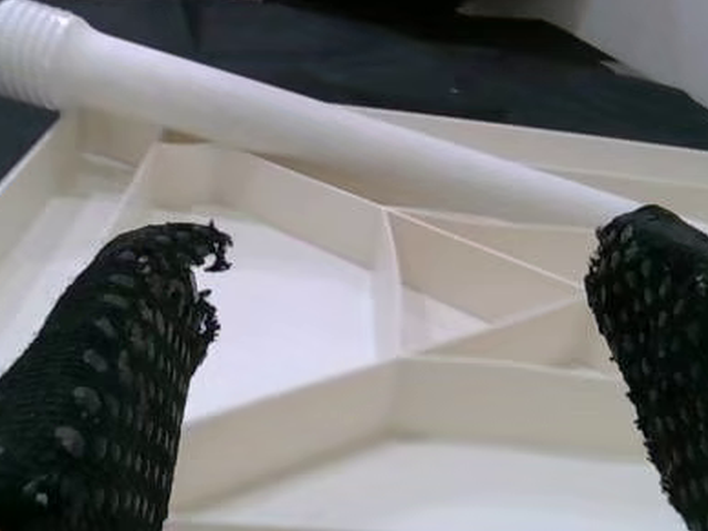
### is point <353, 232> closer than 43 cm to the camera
yes

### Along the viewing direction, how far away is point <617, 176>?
around 38.9 cm

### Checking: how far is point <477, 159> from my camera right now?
around 34.2 cm

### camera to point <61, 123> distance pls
around 33.5 cm

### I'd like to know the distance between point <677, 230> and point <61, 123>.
around 30.8 cm

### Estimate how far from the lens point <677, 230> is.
around 9.0 cm

